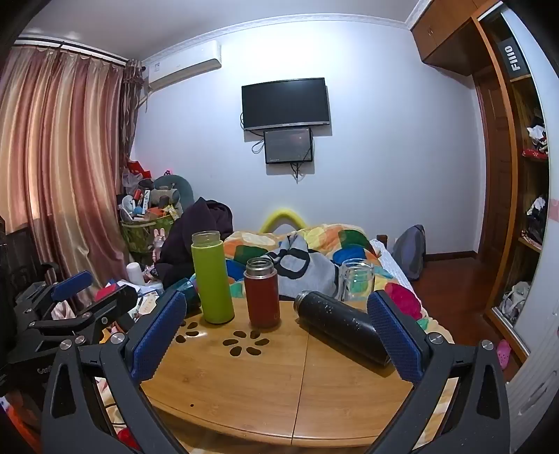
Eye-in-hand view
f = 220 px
To pick up the smaller dark screen, how wide is it across?
Options: 0.8 meters | 0.4 meters
0.4 meters
What's the camera depth reading for the black flat television?
Options: 1.6 meters | 0.5 meters | 0.9 meters | 2.9 meters
1.6 meters
